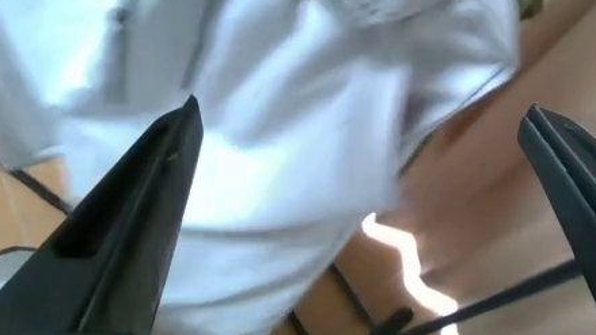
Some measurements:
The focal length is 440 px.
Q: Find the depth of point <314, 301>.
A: It's about 1058mm away.
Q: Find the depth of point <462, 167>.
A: It's about 813mm away.
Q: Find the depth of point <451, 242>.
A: It's about 941mm away.
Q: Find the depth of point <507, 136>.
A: It's about 705mm away.
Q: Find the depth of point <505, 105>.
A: It's about 676mm away.
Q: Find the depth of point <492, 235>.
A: It's about 844mm away.
